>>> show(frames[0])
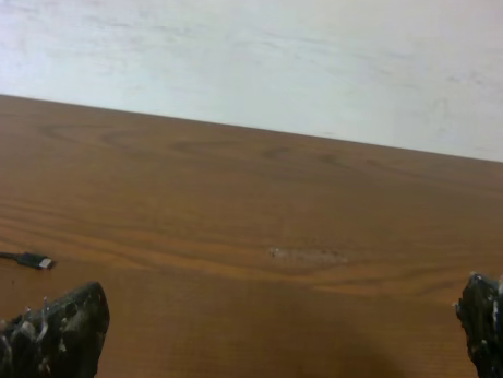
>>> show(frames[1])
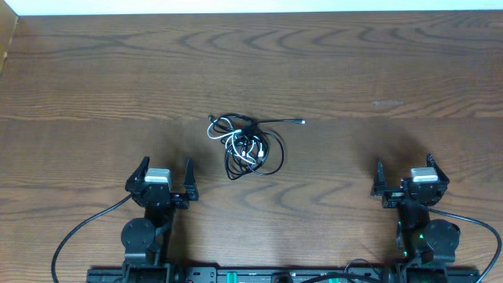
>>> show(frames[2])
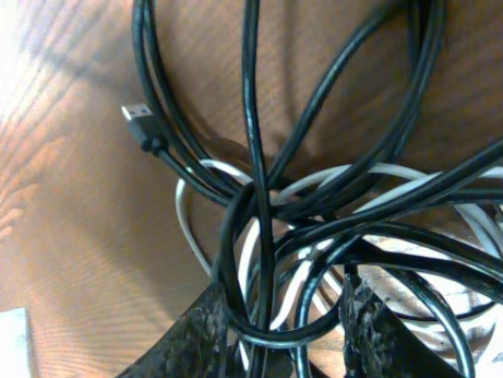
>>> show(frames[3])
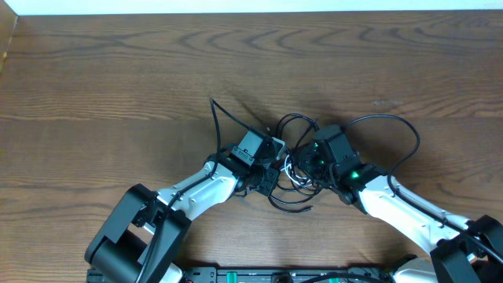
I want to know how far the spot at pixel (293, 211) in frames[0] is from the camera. It's about 16.4 in away.
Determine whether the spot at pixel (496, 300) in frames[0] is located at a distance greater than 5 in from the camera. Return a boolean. false
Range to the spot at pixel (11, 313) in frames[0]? Around 10.8 in.
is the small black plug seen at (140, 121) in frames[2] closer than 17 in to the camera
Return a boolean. true
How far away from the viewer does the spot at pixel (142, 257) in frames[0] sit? Approximately 13.2 in.
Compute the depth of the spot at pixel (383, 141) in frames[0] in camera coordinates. Its depth is about 23.6 in.
